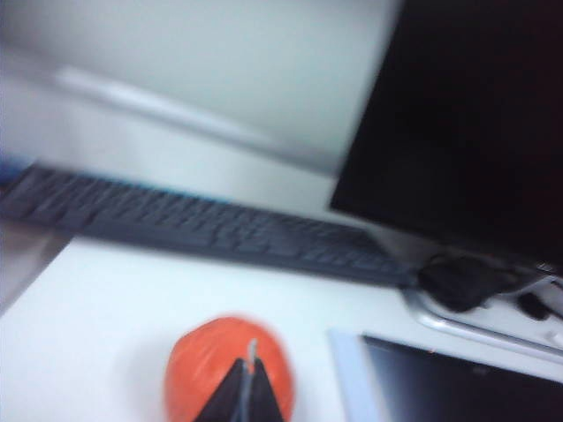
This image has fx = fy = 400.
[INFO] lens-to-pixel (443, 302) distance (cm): 48.6
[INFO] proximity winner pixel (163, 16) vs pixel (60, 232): pixel (60, 232)
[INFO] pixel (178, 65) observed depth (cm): 54.4
